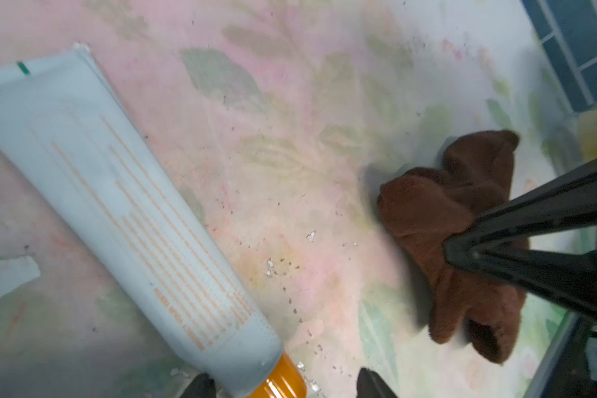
Q1. After trading the spots of the toothpaste tube and the orange cap located at (272, 397), which way would the orange cap located at (272, 397) have moved in the picture, right or left?
A1. Left.

Q2. Suppose I rotate this shot 90° counterclockwise to make it portrait. Will the toothpaste tube sit higher or lower in the frame than the orange cap located at (272, 397)?
A2. Lower.

Q3. Reading the photo row by row from the top, which of the orange cap located at (272, 397) or the toothpaste tube would you reach first?
A3. The toothpaste tube.

Q4. In standard image coordinates, where y grows downward, which of the orange cap located at (272, 397) or the toothpaste tube has the smaller y value?
A4. The toothpaste tube.

